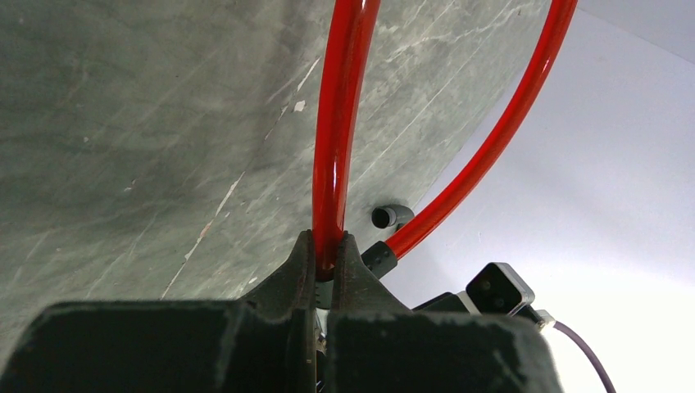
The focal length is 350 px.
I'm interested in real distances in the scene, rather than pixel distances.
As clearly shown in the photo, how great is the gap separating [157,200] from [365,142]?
154mm

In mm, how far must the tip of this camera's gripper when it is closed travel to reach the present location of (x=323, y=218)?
28

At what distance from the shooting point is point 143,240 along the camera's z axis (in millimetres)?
131

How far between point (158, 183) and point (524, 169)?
728 millimetres

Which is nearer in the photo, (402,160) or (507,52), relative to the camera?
(402,160)

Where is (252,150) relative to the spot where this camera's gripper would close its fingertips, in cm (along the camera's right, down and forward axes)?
(-3.4, -3.8, -0.1)

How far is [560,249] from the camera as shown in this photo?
68.3cm

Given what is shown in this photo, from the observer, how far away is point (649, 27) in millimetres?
620

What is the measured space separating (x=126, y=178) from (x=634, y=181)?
0.81 metres

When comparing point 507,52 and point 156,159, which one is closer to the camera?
point 156,159

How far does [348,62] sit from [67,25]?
66mm

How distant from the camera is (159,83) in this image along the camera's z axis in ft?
0.31

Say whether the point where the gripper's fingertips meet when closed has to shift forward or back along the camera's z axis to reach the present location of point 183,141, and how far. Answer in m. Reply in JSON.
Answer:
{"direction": "back", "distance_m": 0.034}

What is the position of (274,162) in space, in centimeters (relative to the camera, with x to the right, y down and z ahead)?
(-3.5, -1.7, 17.1)

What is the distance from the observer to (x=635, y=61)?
0.66m

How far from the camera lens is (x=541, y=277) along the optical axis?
2.268ft

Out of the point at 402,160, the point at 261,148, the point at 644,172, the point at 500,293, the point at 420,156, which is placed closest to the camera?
the point at 261,148

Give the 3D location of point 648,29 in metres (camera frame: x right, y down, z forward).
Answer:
(0.538, -0.303, 0.624)

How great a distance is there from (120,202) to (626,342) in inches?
32.79

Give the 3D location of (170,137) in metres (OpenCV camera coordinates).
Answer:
(-0.055, -0.019, 0.110)

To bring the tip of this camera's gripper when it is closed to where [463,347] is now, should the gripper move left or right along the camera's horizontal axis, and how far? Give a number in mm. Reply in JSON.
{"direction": "right", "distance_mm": 17}

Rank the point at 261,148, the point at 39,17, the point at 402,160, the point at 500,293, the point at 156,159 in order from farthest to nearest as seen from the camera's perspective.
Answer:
the point at 402,160 > the point at 500,293 > the point at 261,148 > the point at 156,159 > the point at 39,17

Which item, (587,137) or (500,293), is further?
(587,137)

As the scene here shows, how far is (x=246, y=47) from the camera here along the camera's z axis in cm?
11.1

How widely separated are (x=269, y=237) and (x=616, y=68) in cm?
76.4

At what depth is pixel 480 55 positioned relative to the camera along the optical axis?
349 millimetres

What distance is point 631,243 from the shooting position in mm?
645
